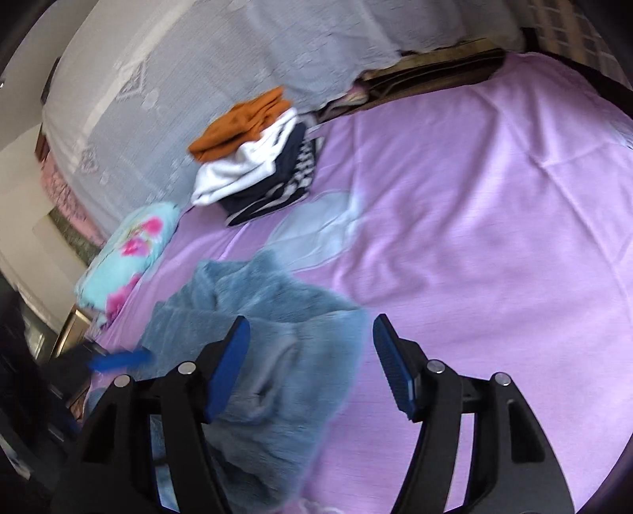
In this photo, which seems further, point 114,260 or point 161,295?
point 114,260

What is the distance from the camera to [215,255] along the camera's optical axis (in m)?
0.424

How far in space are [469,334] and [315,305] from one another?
0.123 metres

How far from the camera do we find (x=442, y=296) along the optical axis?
0.165 metres

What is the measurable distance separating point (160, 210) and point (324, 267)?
0.685 m

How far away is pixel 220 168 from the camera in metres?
0.365

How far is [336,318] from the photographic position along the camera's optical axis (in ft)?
0.556

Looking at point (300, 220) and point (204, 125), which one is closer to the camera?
point (300, 220)

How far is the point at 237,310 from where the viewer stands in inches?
9.70

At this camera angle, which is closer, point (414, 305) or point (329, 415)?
point (329, 415)

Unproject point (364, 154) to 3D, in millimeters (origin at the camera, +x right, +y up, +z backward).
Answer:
(84, 169, -367)

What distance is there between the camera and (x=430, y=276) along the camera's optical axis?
0.181m

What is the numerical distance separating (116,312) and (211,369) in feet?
2.184

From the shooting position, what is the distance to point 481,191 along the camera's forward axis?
0.660ft

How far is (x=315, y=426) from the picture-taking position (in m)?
0.131

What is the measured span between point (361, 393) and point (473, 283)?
0.382ft

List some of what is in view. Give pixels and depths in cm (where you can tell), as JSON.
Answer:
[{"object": "blue fleece garment", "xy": [261, 336]}, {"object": "purple bedsheet", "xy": [495, 237], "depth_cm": 16.5}]

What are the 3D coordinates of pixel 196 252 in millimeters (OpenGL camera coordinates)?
(-249, 11, -472)
